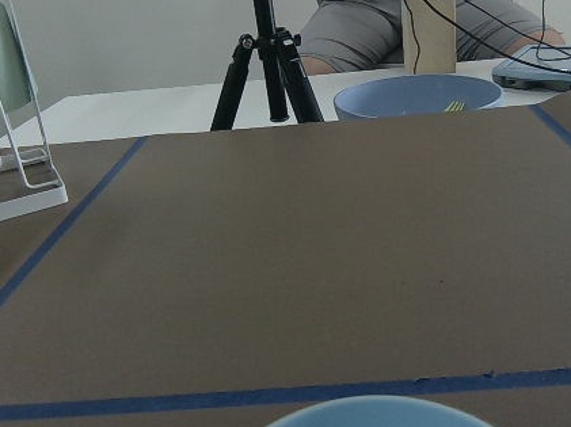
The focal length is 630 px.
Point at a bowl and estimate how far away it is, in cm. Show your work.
Position in the image: (414, 92)
Edges: (334, 101), (500, 86)
Apparent size = sqrt((500 - 334)^2 + (101 - 86)^2) = 167 px
True size ≈ 19.6 cm
Distance from the camera = focal length * true size / apparent size = 630 * 19.6 / 167 = 73.9 cm
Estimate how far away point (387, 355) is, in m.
0.296
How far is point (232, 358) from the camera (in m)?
0.304
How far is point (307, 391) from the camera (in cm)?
27.8
